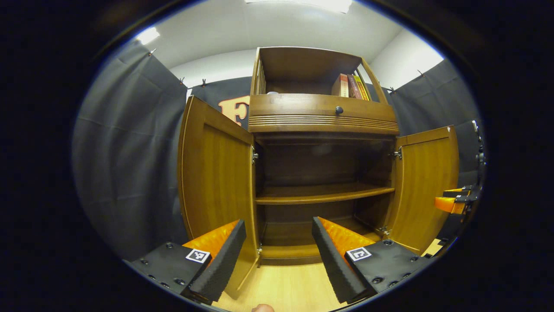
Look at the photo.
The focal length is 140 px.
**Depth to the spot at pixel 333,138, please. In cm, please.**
41.6 centimeters

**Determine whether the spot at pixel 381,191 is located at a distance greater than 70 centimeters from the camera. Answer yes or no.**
No

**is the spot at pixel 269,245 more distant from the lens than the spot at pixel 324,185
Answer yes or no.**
No

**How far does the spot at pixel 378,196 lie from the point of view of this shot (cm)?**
50.4 centimeters

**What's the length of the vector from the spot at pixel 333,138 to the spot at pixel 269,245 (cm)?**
57.3 centimeters

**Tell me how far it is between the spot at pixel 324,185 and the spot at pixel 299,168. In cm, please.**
17.1 centimeters

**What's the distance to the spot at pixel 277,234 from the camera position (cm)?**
62.4 centimeters

